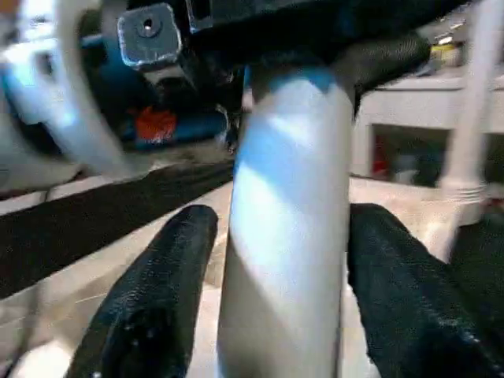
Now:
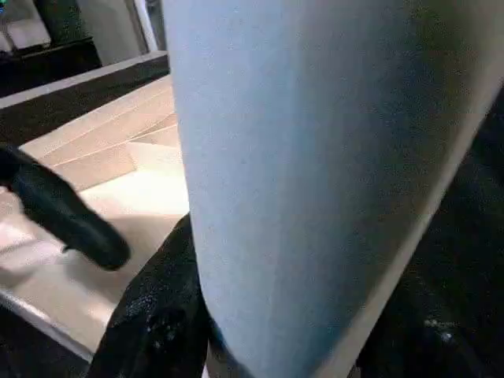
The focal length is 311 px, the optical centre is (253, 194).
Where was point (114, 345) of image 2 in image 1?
on the gripper
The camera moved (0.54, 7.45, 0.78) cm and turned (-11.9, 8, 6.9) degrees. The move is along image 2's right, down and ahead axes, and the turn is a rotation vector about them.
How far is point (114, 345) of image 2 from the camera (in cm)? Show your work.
Match in image 1: it moves with the camera, so can't triangulate
Depth by eye ≈ 6.1 cm
